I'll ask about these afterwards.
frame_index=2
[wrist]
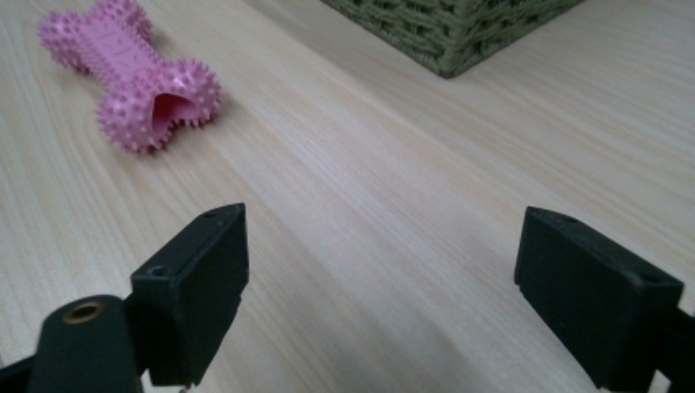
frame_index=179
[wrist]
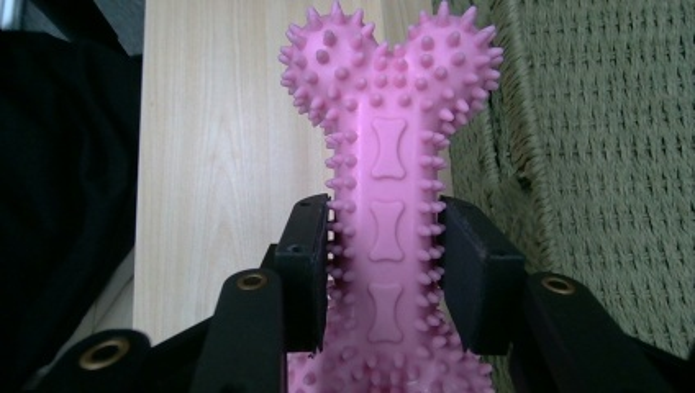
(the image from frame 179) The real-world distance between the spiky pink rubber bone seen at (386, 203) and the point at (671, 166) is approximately 11.2 in.
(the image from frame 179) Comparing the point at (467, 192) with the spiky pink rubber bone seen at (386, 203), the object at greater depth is the point at (467, 192).
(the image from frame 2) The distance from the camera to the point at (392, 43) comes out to 9.0 in.
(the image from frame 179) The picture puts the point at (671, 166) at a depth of 10.0 in.
